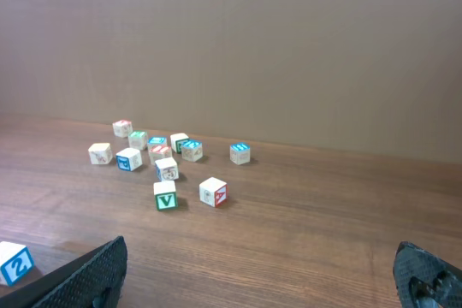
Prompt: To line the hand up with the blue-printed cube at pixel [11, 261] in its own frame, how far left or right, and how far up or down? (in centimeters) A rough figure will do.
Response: left by 25 cm; down by 14 cm

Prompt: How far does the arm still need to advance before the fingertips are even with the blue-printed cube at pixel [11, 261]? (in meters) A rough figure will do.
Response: 0.13 m

